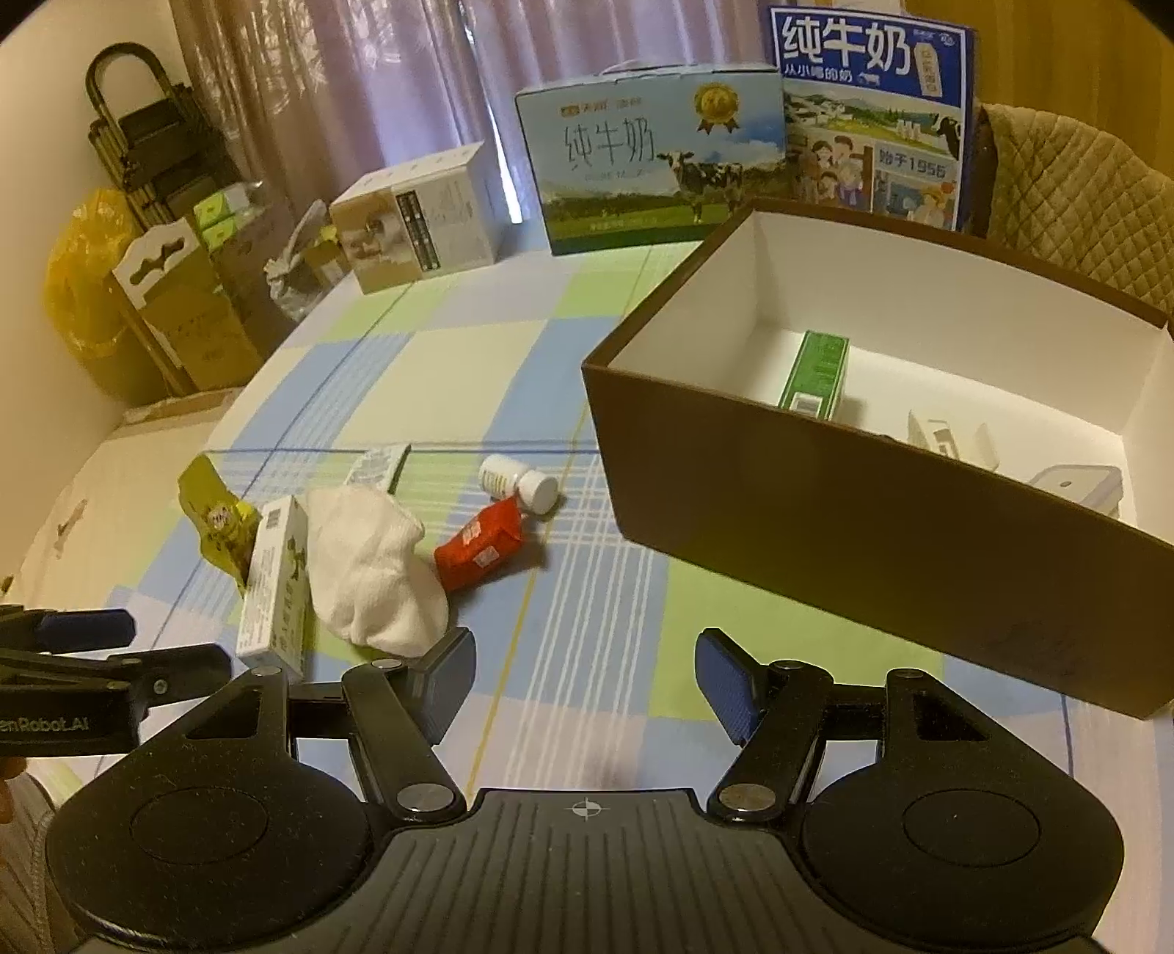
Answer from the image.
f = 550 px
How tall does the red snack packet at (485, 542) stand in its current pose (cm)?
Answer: It's 3.1 cm tall.
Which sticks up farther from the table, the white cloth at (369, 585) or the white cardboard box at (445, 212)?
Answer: It's the white cardboard box.
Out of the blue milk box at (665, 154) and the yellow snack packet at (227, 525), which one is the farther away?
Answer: It would be the blue milk box.
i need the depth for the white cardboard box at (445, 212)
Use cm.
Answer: Maybe 55.5 cm.
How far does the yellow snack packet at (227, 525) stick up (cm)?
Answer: Its top is 9.5 cm up.
